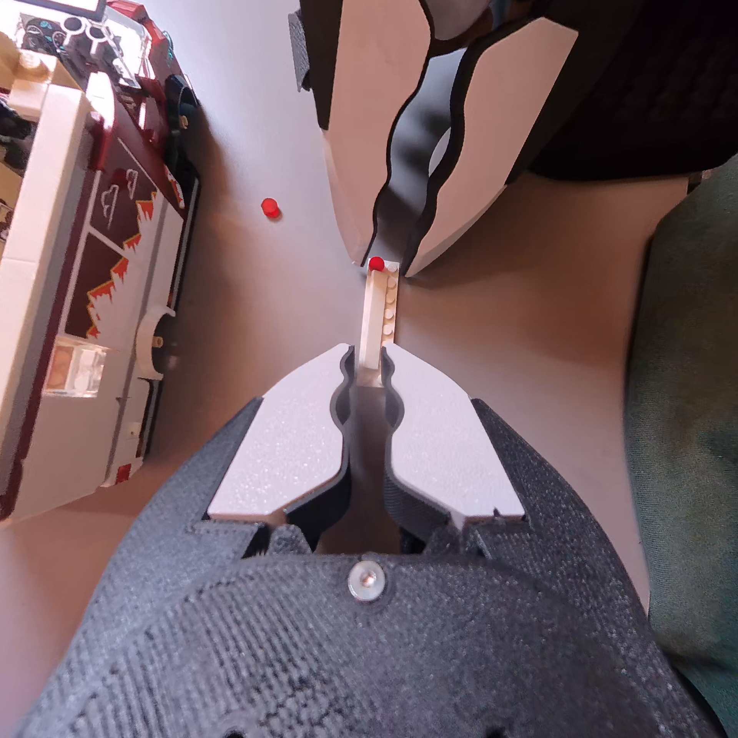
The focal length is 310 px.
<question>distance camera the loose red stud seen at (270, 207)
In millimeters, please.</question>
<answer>Maybe 151 mm.</answer>
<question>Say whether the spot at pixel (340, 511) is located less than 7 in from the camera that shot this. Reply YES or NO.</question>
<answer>YES.</answer>
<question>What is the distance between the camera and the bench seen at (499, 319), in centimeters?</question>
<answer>I'd say 16.6 cm.</answer>
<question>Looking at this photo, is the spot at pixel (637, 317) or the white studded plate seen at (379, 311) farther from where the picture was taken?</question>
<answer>The spot at pixel (637, 317), by depth.</answer>
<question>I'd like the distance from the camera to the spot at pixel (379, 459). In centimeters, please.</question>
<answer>Close to 14.9 cm.</answer>
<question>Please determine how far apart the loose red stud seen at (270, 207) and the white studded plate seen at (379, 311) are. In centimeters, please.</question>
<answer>It comes to 7.3 cm.</answer>
